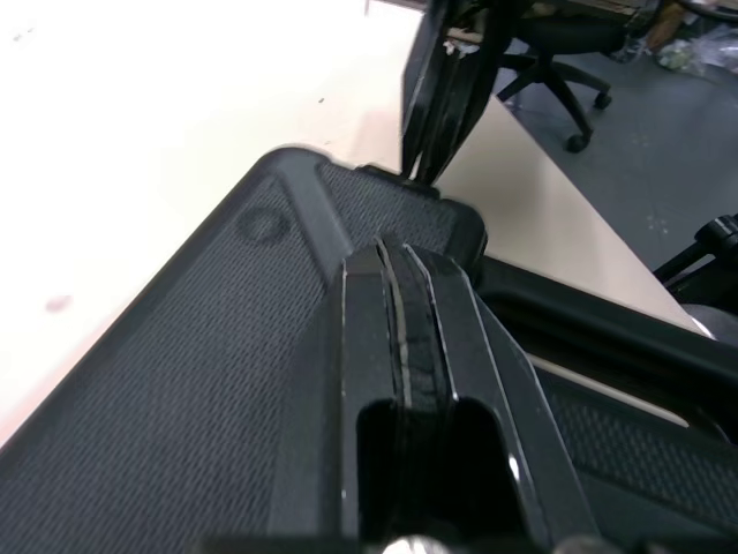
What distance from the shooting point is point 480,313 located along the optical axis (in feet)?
0.220

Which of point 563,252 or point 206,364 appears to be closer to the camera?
point 206,364

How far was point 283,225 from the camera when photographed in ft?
0.391

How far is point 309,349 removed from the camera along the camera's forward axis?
0.065 metres

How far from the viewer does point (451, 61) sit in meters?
0.153

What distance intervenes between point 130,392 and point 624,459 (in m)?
0.098

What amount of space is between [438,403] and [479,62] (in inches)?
5.26

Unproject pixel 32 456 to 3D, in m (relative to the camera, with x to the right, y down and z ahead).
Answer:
(-0.064, 0.034, 0.085)

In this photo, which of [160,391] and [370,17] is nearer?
[160,391]

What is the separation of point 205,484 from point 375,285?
4.9 centimetres

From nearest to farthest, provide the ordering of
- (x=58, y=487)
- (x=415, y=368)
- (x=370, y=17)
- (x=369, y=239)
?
(x=415, y=368), (x=58, y=487), (x=369, y=239), (x=370, y=17)

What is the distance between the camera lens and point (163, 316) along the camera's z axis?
102 mm

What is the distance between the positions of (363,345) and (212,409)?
4.5 cm

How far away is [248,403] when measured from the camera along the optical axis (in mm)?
89

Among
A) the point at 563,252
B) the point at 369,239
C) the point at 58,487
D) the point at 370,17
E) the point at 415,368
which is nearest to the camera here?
the point at 415,368

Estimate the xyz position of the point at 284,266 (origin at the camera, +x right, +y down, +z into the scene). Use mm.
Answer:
(-21, -2, 110)

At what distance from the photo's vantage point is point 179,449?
8.5 centimetres

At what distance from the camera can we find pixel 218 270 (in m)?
0.109

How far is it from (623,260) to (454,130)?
0.107m

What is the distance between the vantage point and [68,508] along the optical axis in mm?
80

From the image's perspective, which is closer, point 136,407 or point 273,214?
point 136,407

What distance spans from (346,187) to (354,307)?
0.067 metres

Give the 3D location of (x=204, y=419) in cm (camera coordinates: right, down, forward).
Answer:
(-3.2, 2.8, 8.8)
